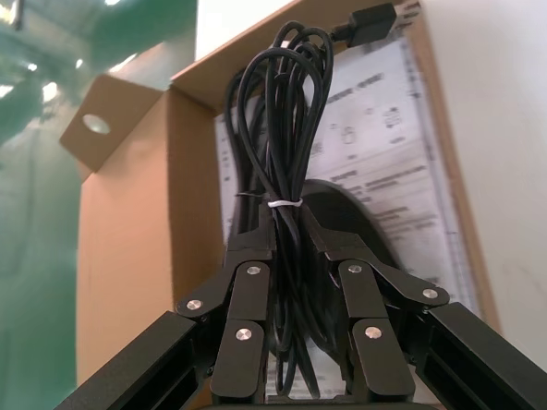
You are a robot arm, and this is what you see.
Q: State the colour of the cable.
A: The cable is black.
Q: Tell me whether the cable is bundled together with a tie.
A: Yes, the cable is bundled together with a tie.
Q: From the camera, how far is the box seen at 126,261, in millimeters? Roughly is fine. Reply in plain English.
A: The box seen at 126,261 sits about 340 mm away.
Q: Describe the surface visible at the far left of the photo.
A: It is a shiny green surface with bright reflections.
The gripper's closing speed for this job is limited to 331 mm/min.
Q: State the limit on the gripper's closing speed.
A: 331 mm/min
